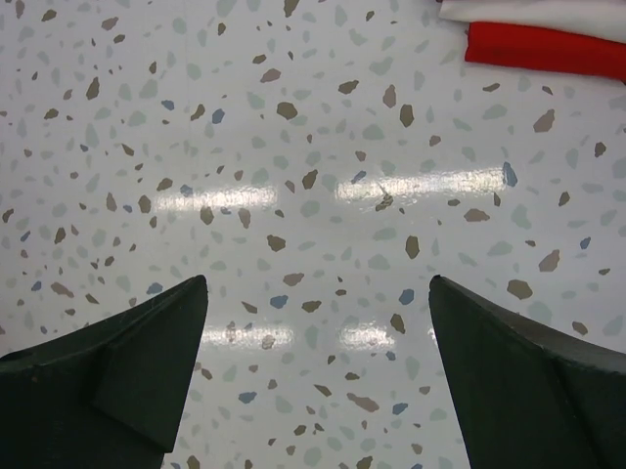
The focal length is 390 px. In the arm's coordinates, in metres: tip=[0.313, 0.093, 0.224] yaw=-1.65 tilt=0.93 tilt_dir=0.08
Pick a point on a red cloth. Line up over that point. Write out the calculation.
Red cloth: at (533, 48)
Spot straight below the gripper: (366, 268)
Offset right in the picture ≈ 0.137 m
Offset up in the picture ≈ 0.177 m
Picture right, in the arm's axes = (cos(yaw), sin(yaw)) = (cos(-1.65), sin(-1.65)) = (-0.079, -0.997)
Picture up, in the arm's axes = (-sin(yaw), cos(yaw)) = (0.997, -0.079)
Move = offset right × picture right + offset up × picture up = 0.137 × (-0.079, -0.997) + 0.177 × (0.997, -0.079) = (0.166, -0.151) m
New position = tip + move = (0.313, 0.093) + (0.166, -0.151) = (0.479, -0.058) m
Distance to move = √(0.166² + (-0.151)²) = 0.224 m
Lined up to begin with (within 0.02 m)? 0.224 ≥ 0.02, so no
